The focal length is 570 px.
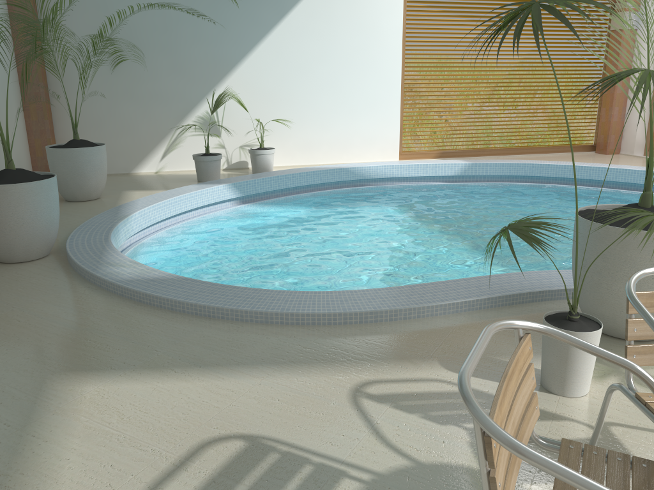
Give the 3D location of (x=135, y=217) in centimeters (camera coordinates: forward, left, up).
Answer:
(579, 195, 28)

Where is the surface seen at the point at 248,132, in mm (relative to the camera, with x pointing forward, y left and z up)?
(8533, 1188, 1698)

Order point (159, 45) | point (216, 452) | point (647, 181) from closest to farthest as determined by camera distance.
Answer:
point (216, 452) → point (647, 181) → point (159, 45)

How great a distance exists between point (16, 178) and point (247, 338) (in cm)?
249

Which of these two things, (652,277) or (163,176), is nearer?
(652,277)

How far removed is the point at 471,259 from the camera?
5.29m

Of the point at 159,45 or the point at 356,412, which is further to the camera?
the point at 159,45

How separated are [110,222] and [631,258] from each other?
14.5ft

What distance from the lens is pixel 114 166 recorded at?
859 centimetres

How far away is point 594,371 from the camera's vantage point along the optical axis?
9.00ft

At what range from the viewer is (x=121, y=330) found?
10.6 feet

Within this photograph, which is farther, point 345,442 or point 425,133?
point 425,133

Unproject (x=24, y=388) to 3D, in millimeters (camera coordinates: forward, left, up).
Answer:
(2624, 1401, -667)

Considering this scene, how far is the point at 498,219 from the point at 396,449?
508 cm

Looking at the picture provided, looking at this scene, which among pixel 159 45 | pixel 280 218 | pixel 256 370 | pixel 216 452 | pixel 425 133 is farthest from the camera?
pixel 425 133

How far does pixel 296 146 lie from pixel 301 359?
675 cm

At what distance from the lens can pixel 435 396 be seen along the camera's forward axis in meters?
2.54

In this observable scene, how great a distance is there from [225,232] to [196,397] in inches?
153

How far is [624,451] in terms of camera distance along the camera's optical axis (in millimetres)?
2155

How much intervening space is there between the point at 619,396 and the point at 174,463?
1923mm

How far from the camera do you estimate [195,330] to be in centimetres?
322

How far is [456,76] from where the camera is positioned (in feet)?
53.7

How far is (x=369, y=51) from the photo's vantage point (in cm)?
915
